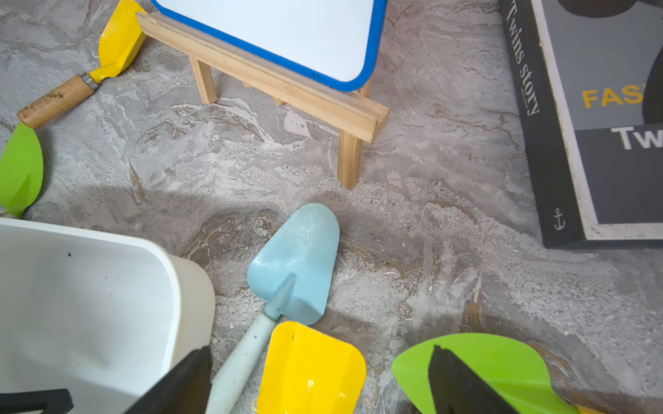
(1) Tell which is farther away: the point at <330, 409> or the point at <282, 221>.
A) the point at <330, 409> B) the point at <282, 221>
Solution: B
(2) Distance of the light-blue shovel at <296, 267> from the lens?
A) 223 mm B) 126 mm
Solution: A
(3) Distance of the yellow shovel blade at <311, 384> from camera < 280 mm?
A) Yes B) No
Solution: A
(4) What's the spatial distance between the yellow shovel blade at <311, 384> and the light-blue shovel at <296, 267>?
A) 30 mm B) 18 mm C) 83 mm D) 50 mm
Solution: C
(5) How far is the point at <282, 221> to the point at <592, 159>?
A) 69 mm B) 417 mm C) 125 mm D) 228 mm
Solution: D
